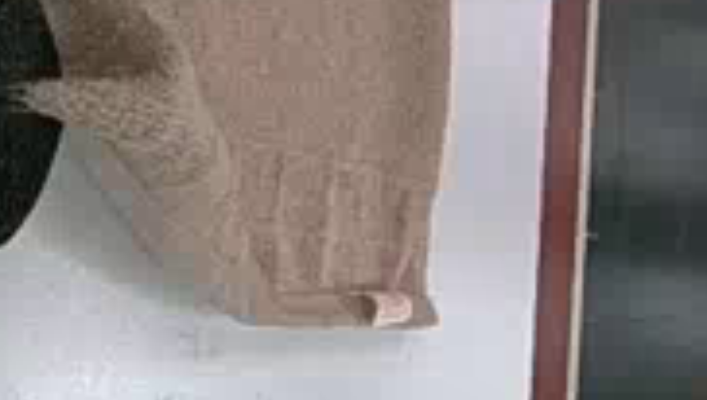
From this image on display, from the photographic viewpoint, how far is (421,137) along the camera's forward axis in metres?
0.408

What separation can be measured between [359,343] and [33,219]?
0.186 m

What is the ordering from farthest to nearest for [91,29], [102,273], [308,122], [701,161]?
[701,161]
[308,122]
[102,273]
[91,29]

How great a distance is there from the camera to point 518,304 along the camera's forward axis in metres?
0.545

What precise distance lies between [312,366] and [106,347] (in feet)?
0.370

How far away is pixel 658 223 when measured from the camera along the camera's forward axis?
4.008 meters

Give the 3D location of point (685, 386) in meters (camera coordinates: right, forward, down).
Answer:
(1.718, 4.520, 0.951)

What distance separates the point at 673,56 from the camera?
4.179 meters

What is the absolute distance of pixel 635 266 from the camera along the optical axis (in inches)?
145.27

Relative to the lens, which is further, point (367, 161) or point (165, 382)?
point (367, 161)

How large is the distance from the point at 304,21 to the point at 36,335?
16.1cm

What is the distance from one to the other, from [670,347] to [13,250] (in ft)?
14.367

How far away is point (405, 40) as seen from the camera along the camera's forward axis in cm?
39.8

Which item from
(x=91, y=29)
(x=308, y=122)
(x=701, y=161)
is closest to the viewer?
(x=91, y=29)

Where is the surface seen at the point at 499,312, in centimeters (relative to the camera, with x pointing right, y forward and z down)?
(8.7, 52.1, 6.6)

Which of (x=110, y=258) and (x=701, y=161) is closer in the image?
(x=110, y=258)

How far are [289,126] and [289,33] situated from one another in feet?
0.123

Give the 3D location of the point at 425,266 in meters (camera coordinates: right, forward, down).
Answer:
(0.034, 0.414, 0.031)

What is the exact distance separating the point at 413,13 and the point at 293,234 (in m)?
0.131

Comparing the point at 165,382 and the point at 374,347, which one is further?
the point at 374,347

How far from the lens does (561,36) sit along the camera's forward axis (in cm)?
283.1

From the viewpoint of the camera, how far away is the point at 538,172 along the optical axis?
562 millimetres

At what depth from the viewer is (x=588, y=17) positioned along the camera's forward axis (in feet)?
10.006
